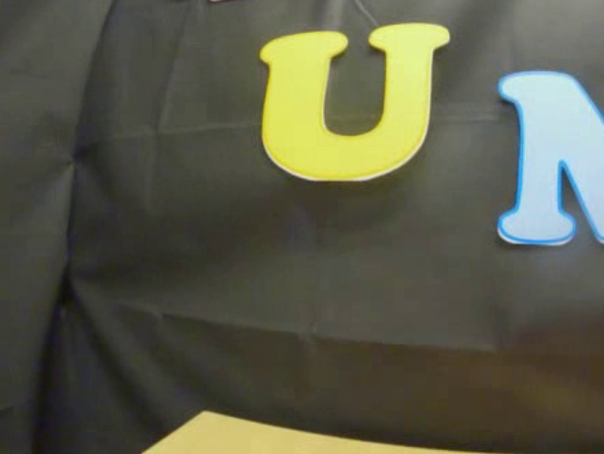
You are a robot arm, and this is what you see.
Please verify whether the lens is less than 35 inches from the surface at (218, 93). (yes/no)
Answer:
Yes.
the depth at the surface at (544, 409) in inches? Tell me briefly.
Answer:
Its depth is about 15.7 inches.
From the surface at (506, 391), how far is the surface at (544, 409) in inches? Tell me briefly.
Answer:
About 2.2 inches, straight-line.
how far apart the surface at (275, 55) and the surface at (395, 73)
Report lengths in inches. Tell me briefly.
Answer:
Best guess: 6.1 inches.
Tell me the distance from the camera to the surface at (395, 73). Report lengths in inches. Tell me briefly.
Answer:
Roughly 18.4 inches.
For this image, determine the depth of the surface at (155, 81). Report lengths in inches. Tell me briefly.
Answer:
About 23.4 inches.
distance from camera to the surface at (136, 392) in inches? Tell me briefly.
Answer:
Depth: 23.1 inches.
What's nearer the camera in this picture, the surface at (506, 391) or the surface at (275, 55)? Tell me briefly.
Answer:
The surface at (506, 391) is in front.
